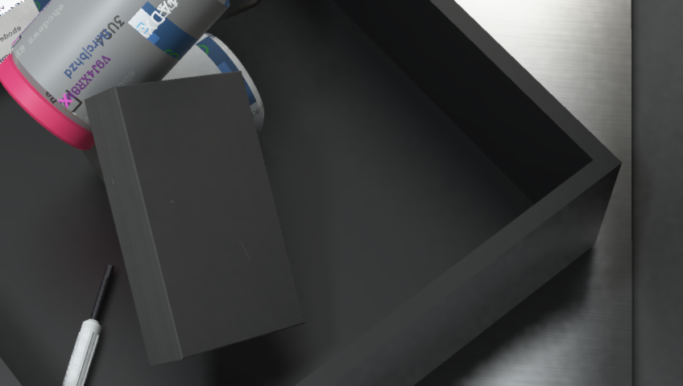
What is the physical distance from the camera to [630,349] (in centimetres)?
106.1

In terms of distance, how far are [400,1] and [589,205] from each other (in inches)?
8.08

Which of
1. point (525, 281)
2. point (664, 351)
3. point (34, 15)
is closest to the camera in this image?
point (664, 351)

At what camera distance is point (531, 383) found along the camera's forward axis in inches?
41.31

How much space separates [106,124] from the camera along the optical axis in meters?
0.960

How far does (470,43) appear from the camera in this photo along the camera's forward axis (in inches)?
40.95

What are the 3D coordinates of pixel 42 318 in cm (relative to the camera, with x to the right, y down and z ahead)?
(-20.9, 8.7, 106.8)

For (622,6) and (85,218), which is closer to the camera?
(85,218)

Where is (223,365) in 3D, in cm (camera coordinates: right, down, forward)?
(-8.1, 11.9, 105.2)

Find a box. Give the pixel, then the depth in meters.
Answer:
(193,214), 0.971 meters

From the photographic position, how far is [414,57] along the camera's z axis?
1.132 m

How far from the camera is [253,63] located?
1.168 metres

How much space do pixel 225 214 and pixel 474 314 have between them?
0.180 metres

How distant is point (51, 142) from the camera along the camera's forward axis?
1135 mm

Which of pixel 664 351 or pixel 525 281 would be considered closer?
pixel 664 351

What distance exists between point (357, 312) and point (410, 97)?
0.181m

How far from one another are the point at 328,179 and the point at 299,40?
4.89 inches

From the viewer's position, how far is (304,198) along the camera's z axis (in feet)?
3.652
